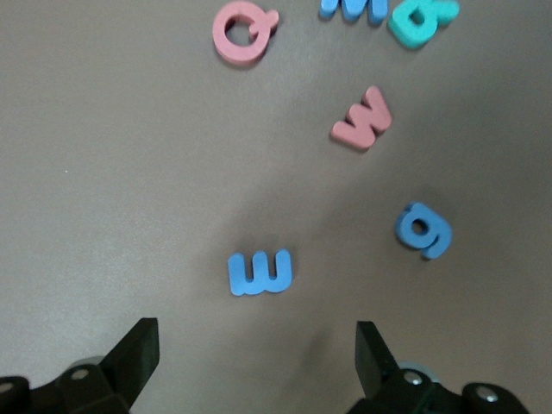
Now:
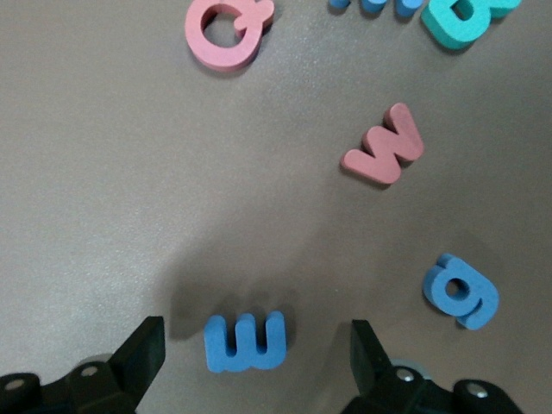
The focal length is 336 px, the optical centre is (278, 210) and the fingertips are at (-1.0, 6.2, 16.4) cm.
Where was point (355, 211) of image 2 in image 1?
[342, 170]
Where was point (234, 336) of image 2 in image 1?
[251, 267]
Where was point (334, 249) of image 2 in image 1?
[326, 199]
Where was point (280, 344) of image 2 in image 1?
[287, 272]
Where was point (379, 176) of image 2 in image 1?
[359, 142]
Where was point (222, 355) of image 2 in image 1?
[242, 281]
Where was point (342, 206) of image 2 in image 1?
[332, 166]
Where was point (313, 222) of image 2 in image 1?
[310, 179]
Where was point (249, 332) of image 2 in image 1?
[263, 264]
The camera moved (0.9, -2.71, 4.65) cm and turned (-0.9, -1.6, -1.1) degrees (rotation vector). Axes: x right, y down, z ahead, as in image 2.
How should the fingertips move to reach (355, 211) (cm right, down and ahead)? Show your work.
Same point in image 1: (342, 170)
Lens distortion: small
Without the rotation = (342, 170) rotated by (0.9, 1.6, 1.1) degrees = (353, 166)
Parallax in y = 166 - 211 = -45 px
Pixels from centre = 166 - 210 = -44 px
Depth = (focal length · move down - pixels from centre · move ahead) / parallax = (336 · (-2.71) - (-44) · 4.65) / (-45) = (-910.56 - (-204.6)) / (-45) = -705.96 / (-45) = 15.7 cm
Right of the camera = (x - centre x) · depth / focal length = (355 - 278) · 15.7 / 336 = 3.6 cm
Down from the camera = (y - centre y) · depth / focal length = (211 - 210) · 15.7 / 336 = 0.0 cm
From the fingertips = (right, down, depth) - fingertips = (3.6, 0.0, 15.7) - (-1.0, 6.2, 16.4) = (4.6, -6.2, -0.7) cm
If I closed now, would that point be between the fingertips? no
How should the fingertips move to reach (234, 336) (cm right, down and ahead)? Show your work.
Same point in image 1: (251, 267)
Lens distortion: small
Without the rotation = (251, 267) rotated by (0.9, 1.6, 1.1) degrees = (259, 261)
Parallax in y = 261 - 336 = -75 px
Pixels from centre = 261 - 210 = 51 px
Depth = (focal length · move down - pixels from centre · move ahead) / parallax = (336 · (-2.71) - 51 · 4.65) / (-75) = (-910.56 - 237.15) / (-75) = -1147.71 / (-75) = 15.3 cm
Right of the camera = (x - centre x) · depth / focal length = (234 - 278) · 15.3 / 336 = -2.0 cm
Down from the camera = (y - centre y) · depth / focal length = (336 - 210) · 15.3 / 336 = 5.7 cm
From the fingertips = (right, down, depth) - fingertips = (-2.0, 5.7, 15.3) - (-1.0, 6.2, 16.4) = (-1.0, -0.5, -1.1) cm
If I closed now, would that point be between the fingertips? yes
